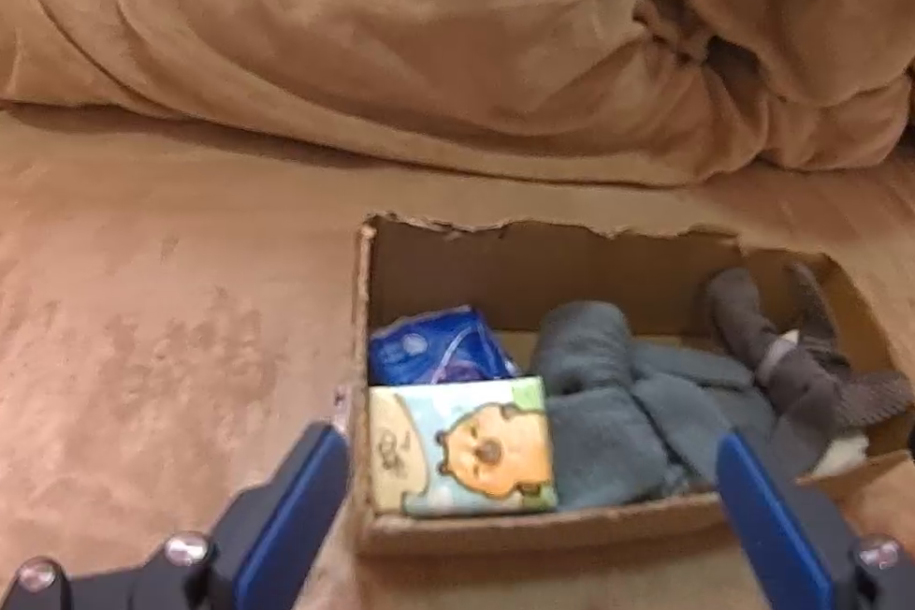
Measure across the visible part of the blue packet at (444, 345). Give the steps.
Physical size: about 5.7 cm
Edge pixels: (368, 352), (497, 341)
Size in the image = sqrt((497 - 368)^2 + (352 - 341)^2) = 129 px
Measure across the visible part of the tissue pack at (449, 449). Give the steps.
Physical size: about 6.3 cm
Edge pixels: (367, 454), (551, 444)
Size in the image = sqrt((551 - 367)^2 + (454 - 444)^2) = 184 px
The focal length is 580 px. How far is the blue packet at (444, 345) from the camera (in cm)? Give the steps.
Distance from the camera = focal length * physical size / size in the image = 580 * 5.7 / 129 = 25.6 cm
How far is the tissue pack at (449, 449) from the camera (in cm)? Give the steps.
Distance from the camera = focal length * physical size / size in the image = 580 * 6.3 / 184 = 19.9 cm
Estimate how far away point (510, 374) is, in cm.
24.5
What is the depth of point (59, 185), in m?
0.288
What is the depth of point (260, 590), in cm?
7.3
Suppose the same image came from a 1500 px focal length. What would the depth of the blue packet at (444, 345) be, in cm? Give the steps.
Distance from the camera = focal length * physical size / size in the image = 1500 * 5.7 / 129 = 66.3 cm
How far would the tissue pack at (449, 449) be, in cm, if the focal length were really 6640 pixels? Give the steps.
Distance from the camera = focal length * physical size / size in the image = 6640 * 6.3 / 184 = 227.3 cm
